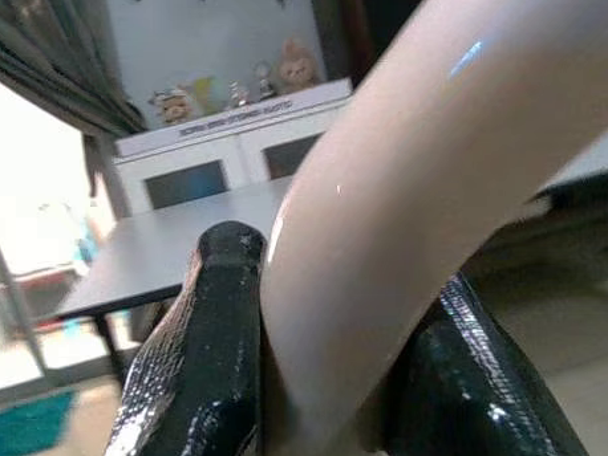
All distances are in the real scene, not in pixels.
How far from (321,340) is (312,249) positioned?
0.035 ft

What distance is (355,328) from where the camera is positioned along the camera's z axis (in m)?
0.06

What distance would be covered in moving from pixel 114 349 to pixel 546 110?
3.054ft

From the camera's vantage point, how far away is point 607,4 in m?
0.07

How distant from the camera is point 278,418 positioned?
68 mm

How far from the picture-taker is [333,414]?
0.221 feet

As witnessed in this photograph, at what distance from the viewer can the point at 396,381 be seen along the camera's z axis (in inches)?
2.68

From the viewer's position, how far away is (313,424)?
0.07 meters

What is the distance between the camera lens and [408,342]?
66mm

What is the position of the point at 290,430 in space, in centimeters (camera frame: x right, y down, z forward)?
(-0.2, 2.6, 6.9)

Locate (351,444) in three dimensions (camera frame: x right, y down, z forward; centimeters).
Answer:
(0.6, 2.8, 7.1)

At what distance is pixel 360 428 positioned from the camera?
7.0cm

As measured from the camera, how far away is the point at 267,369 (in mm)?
66

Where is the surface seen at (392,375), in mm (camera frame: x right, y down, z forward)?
(11, 18, 68)
